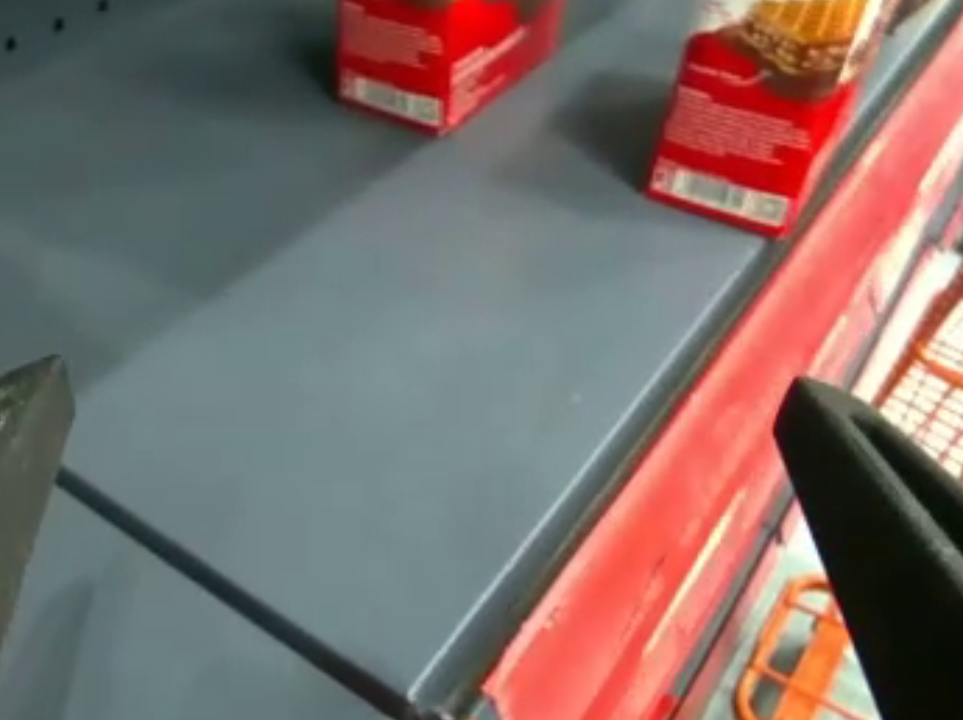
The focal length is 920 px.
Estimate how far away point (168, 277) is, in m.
0.262
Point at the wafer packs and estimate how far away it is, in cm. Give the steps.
Location: (771, 90)
Opposite edges: (690, 35), (857, 90)
Apparent size = sqrt((857 - 690)^2 + (90 - 35)^2) = 176 px
Actual size ≈ 5.2 cm
Distance from the camera = focal length * actual size / apparent size = 920 * 5.2 / 176 = 27.2 cm
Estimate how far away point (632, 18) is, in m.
0.401
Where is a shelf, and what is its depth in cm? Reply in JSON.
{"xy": [294, 327], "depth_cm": 25.1}
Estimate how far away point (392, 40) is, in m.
0.322
